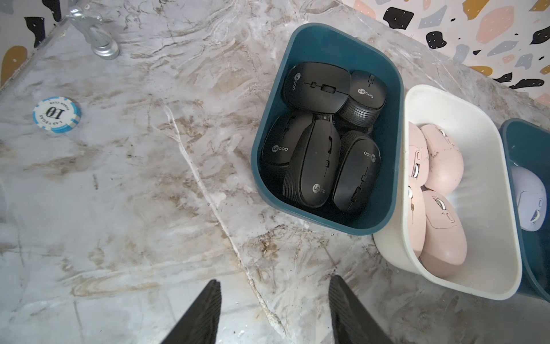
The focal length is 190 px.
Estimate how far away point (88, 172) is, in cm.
21.4
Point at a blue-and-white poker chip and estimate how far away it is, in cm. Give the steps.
Position in the image: (56, 113)
Endpoints: (52, 131), (62, 97)
Size in the image = sqrt((62 - 52)^2 + (131 - 97)^2) = 35 px
True size: about 3.9 cm
Distance = focal length * true size / size in the image = 190 * 3.9 / 35 = 21.2 cm
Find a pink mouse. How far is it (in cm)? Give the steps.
Position in the image: (445, 247)
Endpoints: (425, 233), (465, 235)
Size in the image = sqrt((465 - 425)^2 + (235 - 233)^2) = 40 px
True size: about 4.9 cm
Distance = focal length * true size / size in the image = 190 * 4.9 / 40 = 23.3 cm
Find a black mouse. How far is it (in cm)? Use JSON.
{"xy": [359, 152], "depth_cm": 22.2}
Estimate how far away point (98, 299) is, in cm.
18.7
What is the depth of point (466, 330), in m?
0.259
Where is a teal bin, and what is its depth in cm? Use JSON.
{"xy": [318, 43], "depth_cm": 27.0}
